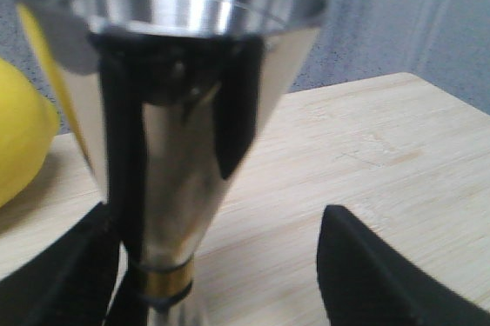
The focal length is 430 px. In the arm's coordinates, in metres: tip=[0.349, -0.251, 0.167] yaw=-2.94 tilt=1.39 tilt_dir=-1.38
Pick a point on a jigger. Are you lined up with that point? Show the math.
Jigger: at (169, 49)
Where the gripper would land, going straight down: (206, 314)
Offset right in the image ≈ -0.015 m
Offset up in the image ≈ -0.038 m, after correcting for the viewing angle (in raw pixels, the point is above the landing spot)
Image right, in the arm's axes = (cos(yaw), sin(yaw)) = (cos(-2.94), sin(-2.94)) = (-0.980, -0.200)
Image up, in the arm's axes = (-sin(yaw), cos(yaw)) = (0.200, -0.980)
Move = offset right × image right + offset up × image up = -0.015 × (-0.980, -0.200) + (-0.038) × (0.200, -0.980) = (0.007, 0.040) m
New position = tip + move = (0.349, -0.251) + (0.007, 0.040) = (0.356, -0.211) m
Length of the move = √(0.007² + 0.040²) = 0.041 m
Lined up (within 0.02 m)? 0.041 ≥ 0.02, so no
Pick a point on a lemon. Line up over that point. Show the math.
Lemon: at (1, 125)
Where the gripper would land, going straight down: (206, 314)
Offset right in the image ≈ -0.075 m
Offset up in the image ≈ 0.040 m
Image right, in the arm's axes = (cos(yaw), sin(yaw)) = (cos(-2.94), sin(-2.94)) = (-0.980, -0.200)
Image up, in the arm's axes = (-sin(yaw), cos(yaw)) = (0.200, -0.980)
Move = offset right × image right + offset up × image up = -0.075 × (-0.980, -0.200) + 0.040 × (0.200, -0.980) = (0.081, -0.024) m
New position = tip + move = (0.349, -0.251) + (0.081, -0.024) = (0.430, -0.275) m
Length of the move = √(0.081² + (-0.024)²) = 0.084 m
Lined up to begin with (within 0.02 m)? 0.084 ≥ 0.02, so no
